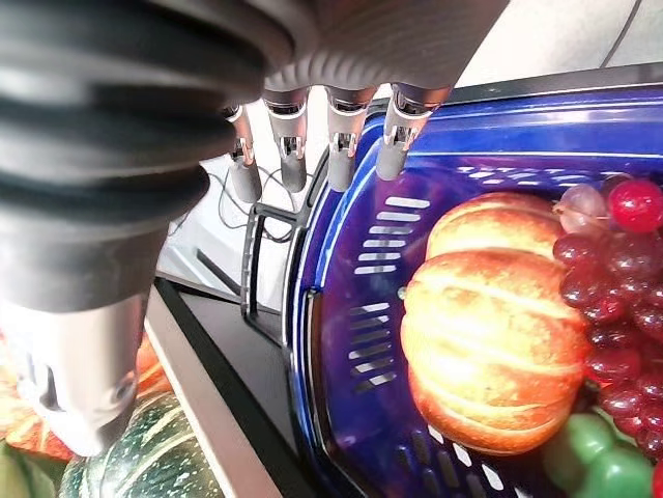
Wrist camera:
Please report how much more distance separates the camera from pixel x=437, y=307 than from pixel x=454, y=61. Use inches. approximately 6.2 inches
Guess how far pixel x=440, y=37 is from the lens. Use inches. approximately 2.8 inches
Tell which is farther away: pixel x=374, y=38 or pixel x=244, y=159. pixel x=244, y=159
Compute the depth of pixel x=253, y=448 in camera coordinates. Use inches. approximately 10.4 inches
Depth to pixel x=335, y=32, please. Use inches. approximately 2.4 inches
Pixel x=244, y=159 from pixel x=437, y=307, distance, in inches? approximately 6.6 inches
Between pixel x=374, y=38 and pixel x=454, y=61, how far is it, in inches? approximately 1.0 inches
